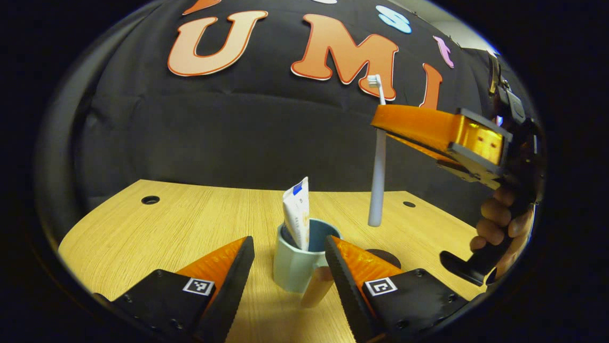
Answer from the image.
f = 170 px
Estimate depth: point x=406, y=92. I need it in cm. around 50.2 cm
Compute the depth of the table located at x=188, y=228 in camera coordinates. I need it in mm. around 275 mm
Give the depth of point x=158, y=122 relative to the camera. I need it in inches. around 13.8 in
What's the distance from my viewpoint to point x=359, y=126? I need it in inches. around 20.6 in
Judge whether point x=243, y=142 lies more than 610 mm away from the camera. nope
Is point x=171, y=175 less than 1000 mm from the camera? yep
